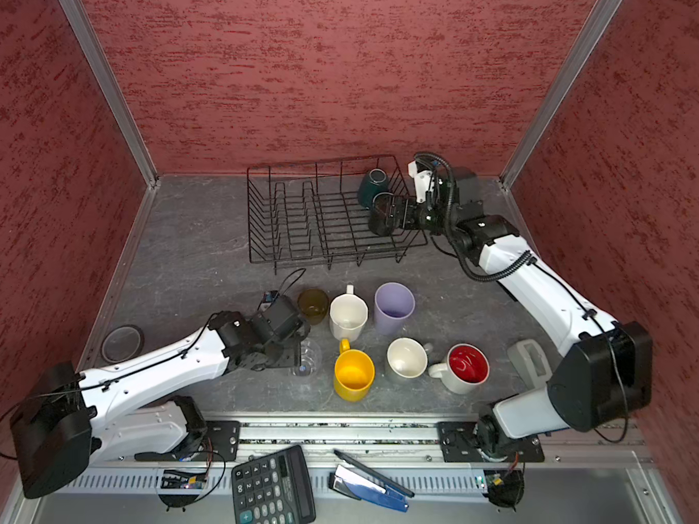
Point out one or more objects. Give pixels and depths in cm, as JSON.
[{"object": "dark green ceramic mug", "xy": [376, 182], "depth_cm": 105.0}, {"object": "cream white mug", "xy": [405, 356], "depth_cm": 82.7}, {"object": "white ceramic mug", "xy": [348, 311], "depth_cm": 87.7}, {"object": "white mug red inside", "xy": [466, 367], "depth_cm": 83.6}, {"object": "lilac plastic cup", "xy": [396, 301], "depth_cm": 85.4}, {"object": "black calculator", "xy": [275, 487], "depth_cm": 68.7}]
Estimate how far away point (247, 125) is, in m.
1.117
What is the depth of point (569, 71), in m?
0.971
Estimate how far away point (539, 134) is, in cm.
111.3
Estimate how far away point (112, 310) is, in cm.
95.7
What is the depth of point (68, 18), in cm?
85.2
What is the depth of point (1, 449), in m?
0.674
